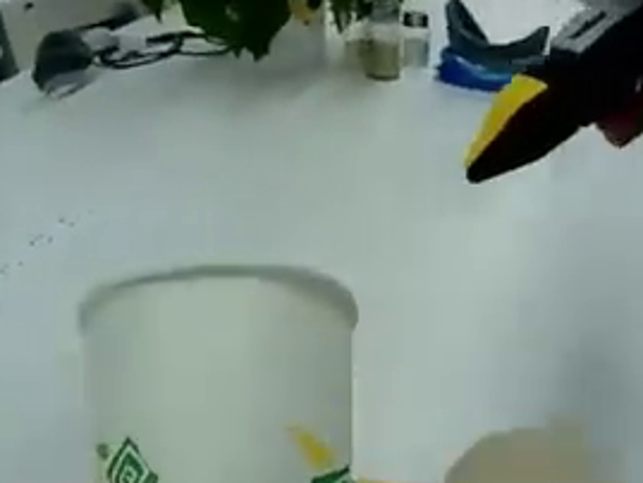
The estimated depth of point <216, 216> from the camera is 18.7 inches.
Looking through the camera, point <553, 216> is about 18.6 inches away.
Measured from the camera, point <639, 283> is 15.5 inches away.
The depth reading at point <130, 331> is 3.7 inches.
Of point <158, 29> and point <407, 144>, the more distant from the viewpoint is point <158, 29>.
